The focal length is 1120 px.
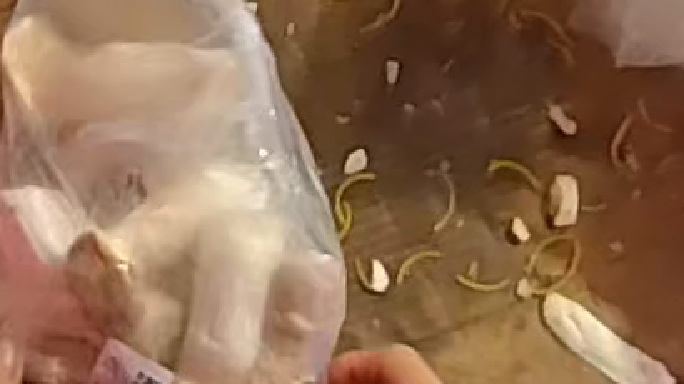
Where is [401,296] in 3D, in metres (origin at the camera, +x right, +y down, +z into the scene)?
(0.027, 0.049, 0.542)

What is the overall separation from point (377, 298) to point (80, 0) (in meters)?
0.197

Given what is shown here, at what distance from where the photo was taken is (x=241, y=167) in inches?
16.70

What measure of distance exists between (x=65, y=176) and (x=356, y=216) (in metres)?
0.155

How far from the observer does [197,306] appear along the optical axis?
1.455 feet

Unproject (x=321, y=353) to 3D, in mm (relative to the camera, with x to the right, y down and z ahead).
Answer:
(-9, 64, 452)

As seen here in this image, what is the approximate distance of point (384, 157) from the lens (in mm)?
551

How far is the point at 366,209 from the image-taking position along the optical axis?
54.8 centimetres

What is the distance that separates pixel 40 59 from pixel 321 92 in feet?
0.464

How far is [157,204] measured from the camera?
43.4cm

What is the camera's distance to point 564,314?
0.545 meters

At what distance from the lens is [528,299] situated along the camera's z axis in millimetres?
547

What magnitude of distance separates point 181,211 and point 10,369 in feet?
0.329

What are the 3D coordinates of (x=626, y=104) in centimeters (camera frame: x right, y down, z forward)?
(13.4, -4.2, 56.4)

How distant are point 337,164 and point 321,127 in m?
0.020

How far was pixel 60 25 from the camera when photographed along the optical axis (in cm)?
50.3

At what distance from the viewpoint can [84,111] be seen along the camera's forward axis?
1.553 ft
